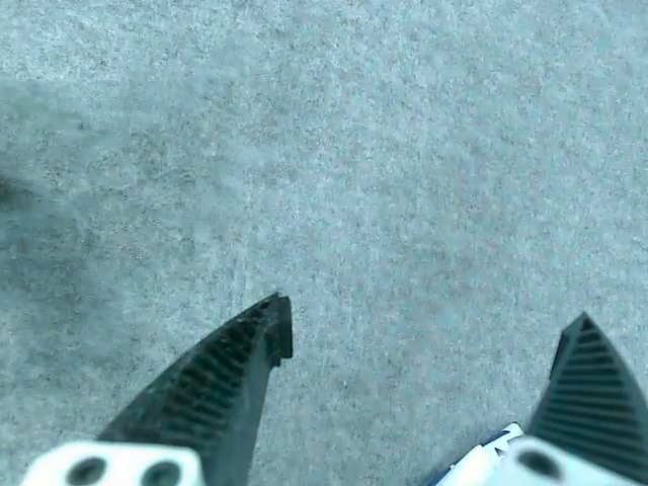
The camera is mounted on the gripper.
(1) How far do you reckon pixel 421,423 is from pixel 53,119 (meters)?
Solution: 0.317
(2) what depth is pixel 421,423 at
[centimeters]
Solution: 33.0
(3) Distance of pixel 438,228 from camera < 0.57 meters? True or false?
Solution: True.
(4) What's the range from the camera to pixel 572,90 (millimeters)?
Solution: 377
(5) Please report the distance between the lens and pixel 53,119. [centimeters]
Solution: 28.4
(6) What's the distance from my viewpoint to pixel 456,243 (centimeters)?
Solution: 34.4
